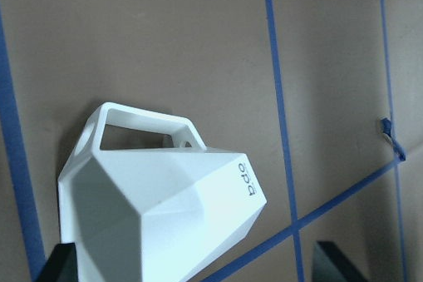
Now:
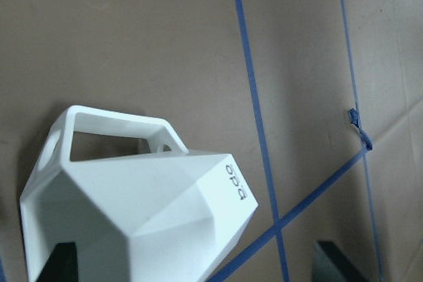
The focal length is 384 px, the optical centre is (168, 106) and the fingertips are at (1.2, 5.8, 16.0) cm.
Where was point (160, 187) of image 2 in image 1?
[174, 177]
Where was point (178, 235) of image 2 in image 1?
[185, 219]
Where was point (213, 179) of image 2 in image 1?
[224, 174]
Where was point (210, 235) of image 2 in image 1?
[215, 222]
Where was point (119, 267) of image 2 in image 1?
[132, 239]
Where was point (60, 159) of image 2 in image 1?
[92, 147]
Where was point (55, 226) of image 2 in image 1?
[85, 203]
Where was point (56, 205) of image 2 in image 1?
[86, 185]
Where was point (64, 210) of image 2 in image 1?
[92, 190]
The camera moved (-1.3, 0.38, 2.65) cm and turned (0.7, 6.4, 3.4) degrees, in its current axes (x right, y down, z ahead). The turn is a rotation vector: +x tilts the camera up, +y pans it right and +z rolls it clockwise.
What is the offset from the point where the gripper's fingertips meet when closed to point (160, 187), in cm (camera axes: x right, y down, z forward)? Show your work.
Same point in image 1: (174, 177)
Lens distortion: small
With the camera's turn undone = (174, 177) rotated by (-0.7, -6.4, -3.4) degrees = (135, 183)
Disparity in x = 135 − 160 = -25 px
Pixels from centre = 135 − 168 = -33 px
Depth = (focal length × move right − pixels from centre × move ahead) / disparity = (384 × (-1.3) − (-33) × 2.65) / (-25) = (-499.2 − (-87.45)) / (-25) = -411.75 / (-25) = 16.5 cm
Right of the camera = (x − centre x) × depth / focal length = (160 − 168) × 16.5 / 384 = -0.3 cm
Down from the camera = (y − centre y) × depth / focal length = (187 − 106) × 16.5 / 384 = 3.5 cm
From the fingertips = (right, down, depth) − fingertips = (-0.3, 3.5, 16.5) − (1.2, 5.8, 16.0) = (-1.5, -2.3, 0.5) cm
Would the fingertips close on that exact spot? no
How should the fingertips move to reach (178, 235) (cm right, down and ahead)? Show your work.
Same point in image 1: (185, 219)
Lens distortion: small
With the camera's turn undone = (185, 219) rotated by (-0.7, -6.4, -3.4) degrees = (149, 224)
Disparity in x = 149 − 178 = -29 px
Pixels from centre = 149 − 168 = -19 px
Depth = (focal length × move right − pixels from centre × move ahead) / disparity = (384 × (-1.3) − (-19) × 2.65) / (-29) = (-499.2 − (-50.35)) / (-29) = -448.85 / (-29) = 15.5 cm
Right of the camera = (x − centre x) × depth / focal length = (178 − 168) × 15.5 / 384 = 0.4 cm
Down from the camera = (y − centre y) × depth / focal length = (235 − 106) × 15.5 / 384 = 5.2 cm
From the fingertips = (right, down, depth) − fingertips = (0.4, 5.2, 15.5) − (1.2, 5.8, 16.0) = (-0.8, -0.6, -0.5) cm
Would the fingertips close on that exact spot? yes
